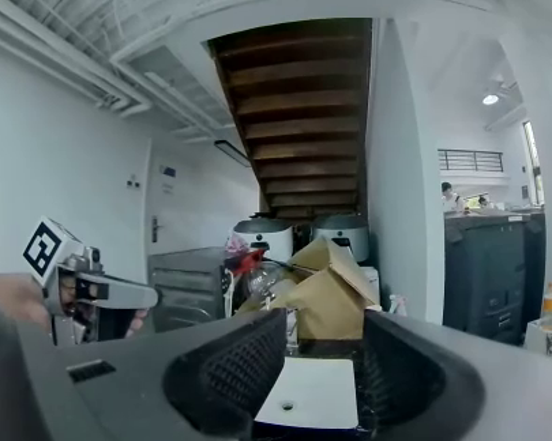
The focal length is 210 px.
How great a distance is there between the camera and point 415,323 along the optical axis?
7.2 cm

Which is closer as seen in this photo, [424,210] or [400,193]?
[424,210]

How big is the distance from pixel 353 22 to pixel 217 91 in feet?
4.725

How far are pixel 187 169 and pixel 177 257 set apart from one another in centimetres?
237.4

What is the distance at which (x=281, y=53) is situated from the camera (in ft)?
4.578

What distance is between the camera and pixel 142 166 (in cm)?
233.3

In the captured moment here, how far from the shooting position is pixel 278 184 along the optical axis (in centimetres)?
265.9

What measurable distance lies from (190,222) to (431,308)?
3187 mm

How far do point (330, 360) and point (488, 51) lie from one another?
3.757m

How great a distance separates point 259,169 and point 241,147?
1.087 m

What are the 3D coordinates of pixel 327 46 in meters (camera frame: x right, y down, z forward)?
(0.336, -1.378, 1.274)

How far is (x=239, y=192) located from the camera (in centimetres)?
447.0

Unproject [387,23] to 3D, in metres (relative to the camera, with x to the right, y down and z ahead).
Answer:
(0.731, -1.469, 0.975)

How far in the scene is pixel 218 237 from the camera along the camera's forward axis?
3.851 meters

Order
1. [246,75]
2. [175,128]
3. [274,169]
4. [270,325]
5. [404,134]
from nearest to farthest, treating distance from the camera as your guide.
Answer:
[270,325], [404,134], [246,75], [274,169], [175,128]

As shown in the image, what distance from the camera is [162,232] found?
8.814 feet

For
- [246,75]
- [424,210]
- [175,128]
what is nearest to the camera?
[424,210]

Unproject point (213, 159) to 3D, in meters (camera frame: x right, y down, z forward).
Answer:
(-1.154, -1.068, 3.666)

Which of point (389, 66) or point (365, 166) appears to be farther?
point (365, 166)

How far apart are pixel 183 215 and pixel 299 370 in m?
2.883

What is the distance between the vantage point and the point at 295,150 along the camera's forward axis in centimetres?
214.0

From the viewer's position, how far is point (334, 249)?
3.056 ft

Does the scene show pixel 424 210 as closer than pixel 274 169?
Yes
